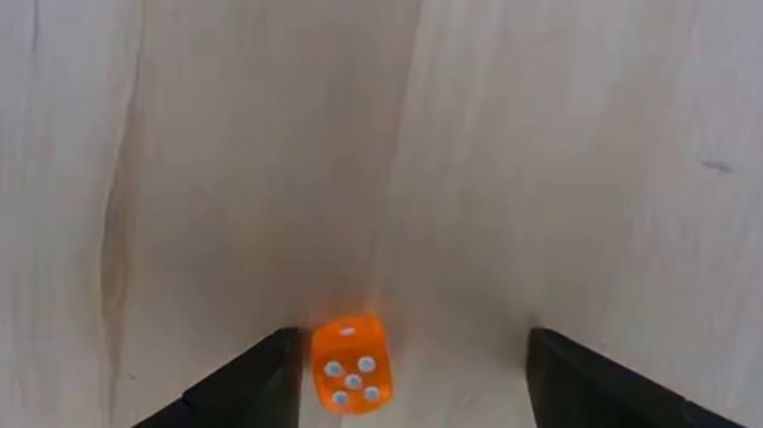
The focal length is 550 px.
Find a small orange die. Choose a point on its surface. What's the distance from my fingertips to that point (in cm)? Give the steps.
Where the fingertips would meet: at (409, 354), depth ≈ 11.0 cm
Small orange die: at (352, 364), depth ≈ 10.2 cm
Forward = object depth − fingertip depth = 10.2 − 11.0 = -0.8 cm
Right of the fingertips ≈ -1.1 cm
Down from the fingertips ≈ 0.1 cm
Straight-line distance = √(forward² + right² + down²) = √((-0.8)² + (-1.1)² + 0.1²) = 1.4 cm
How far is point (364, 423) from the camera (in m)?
0.111
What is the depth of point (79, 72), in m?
0.094
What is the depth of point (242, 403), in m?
0.074
